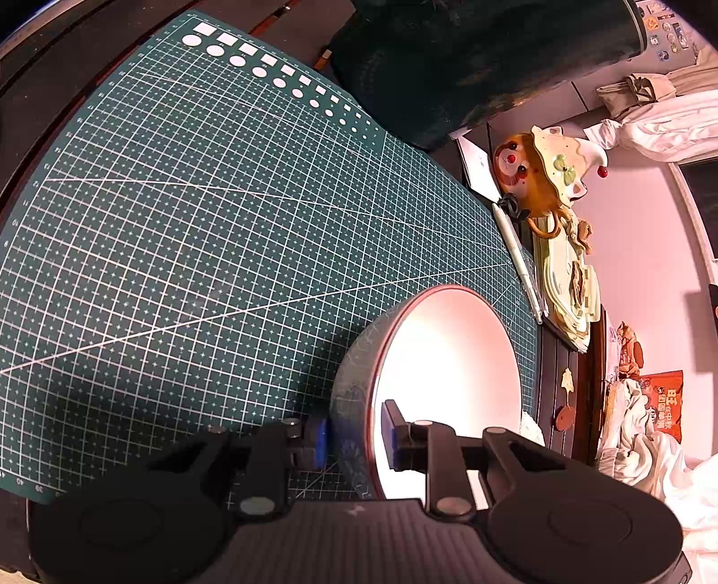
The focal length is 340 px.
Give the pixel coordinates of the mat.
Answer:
(201, 224)

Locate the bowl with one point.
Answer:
[448,359]

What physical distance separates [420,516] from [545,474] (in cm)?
3.5

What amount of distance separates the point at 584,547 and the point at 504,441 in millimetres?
50

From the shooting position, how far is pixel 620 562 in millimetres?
26

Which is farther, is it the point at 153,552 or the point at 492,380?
the point at 492,380

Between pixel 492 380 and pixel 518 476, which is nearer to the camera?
pixel 518 476

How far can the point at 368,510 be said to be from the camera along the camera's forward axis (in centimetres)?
5.4

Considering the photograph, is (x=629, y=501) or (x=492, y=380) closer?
(x=629, y=501)

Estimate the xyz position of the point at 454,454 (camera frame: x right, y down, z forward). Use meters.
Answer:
(0.027, 0.045, 0.079)

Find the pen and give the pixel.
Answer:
(520, 264)

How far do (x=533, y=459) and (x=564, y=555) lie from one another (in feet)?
0.14

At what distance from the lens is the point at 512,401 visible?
0.620 feet

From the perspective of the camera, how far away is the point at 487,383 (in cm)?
19.3

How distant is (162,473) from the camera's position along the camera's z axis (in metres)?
0.06

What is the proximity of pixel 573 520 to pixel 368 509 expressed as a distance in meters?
0.04

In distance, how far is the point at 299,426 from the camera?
10.6cm

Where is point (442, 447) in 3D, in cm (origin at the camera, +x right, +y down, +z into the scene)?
(2.4, 4.5, 8.4)

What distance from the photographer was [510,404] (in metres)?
0.19

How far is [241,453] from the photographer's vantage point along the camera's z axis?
89mm

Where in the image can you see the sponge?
(530, 427)
